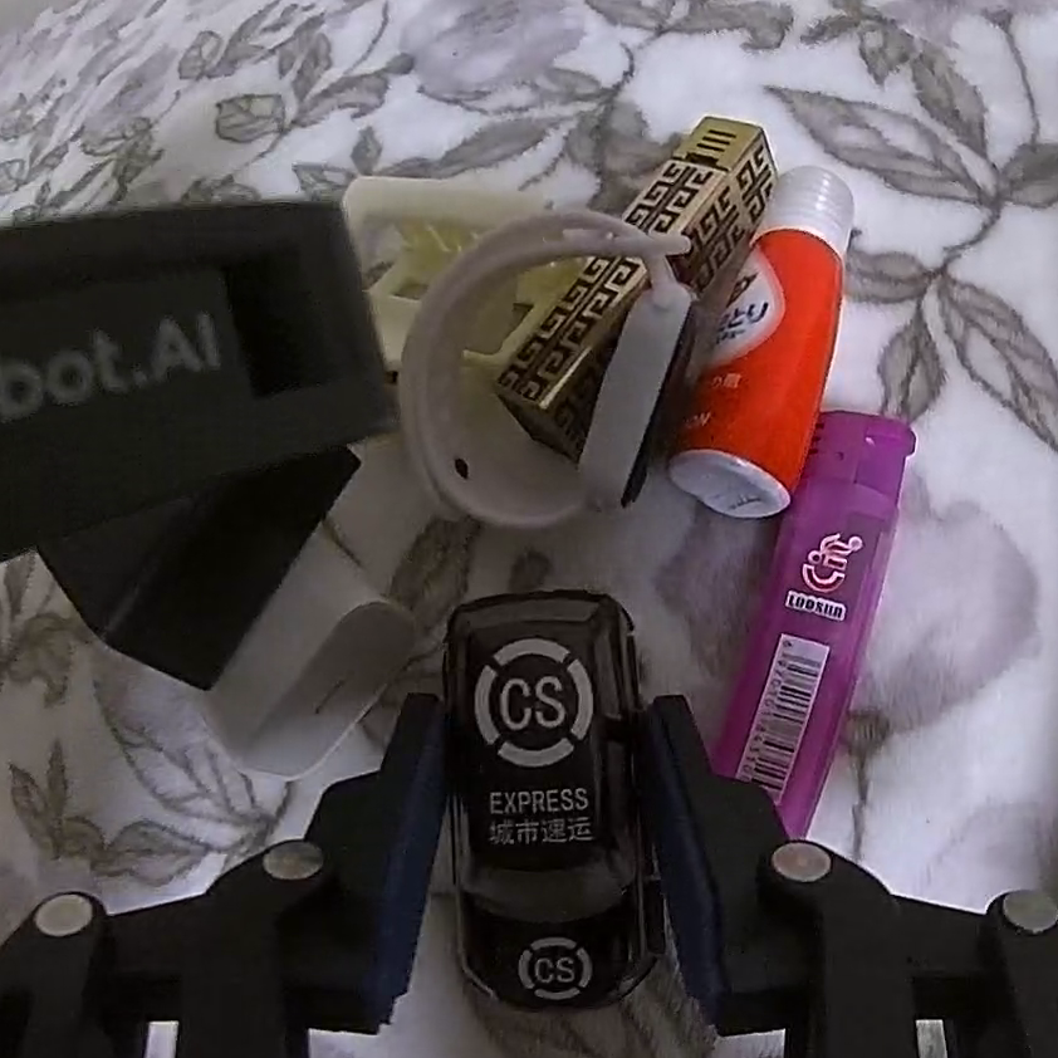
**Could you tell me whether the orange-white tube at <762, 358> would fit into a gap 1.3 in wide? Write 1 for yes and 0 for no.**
1

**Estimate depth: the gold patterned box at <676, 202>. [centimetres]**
I'd estimate 14.1 cm.

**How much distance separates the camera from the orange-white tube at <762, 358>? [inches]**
Looks like 4.8 in.

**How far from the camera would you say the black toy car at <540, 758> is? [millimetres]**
Around 105 mm.

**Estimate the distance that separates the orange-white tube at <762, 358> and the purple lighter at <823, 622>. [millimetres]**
Roughly 44 mm in a straight line.

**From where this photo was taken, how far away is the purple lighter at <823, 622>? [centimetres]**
It's 11.5 cm away.

